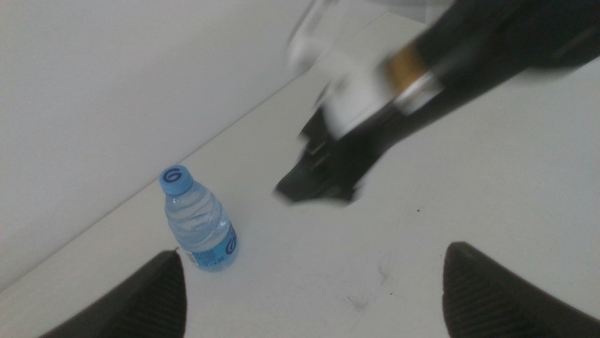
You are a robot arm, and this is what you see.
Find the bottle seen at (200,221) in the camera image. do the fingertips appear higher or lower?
lower
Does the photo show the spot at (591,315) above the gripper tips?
no
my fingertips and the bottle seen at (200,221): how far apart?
373 millimetres
